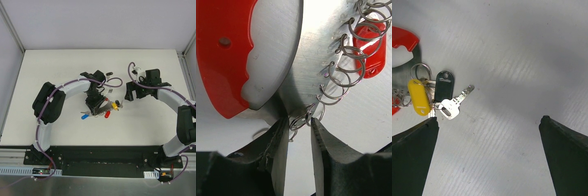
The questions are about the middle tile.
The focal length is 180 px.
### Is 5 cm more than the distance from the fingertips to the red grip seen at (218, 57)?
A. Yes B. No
B.

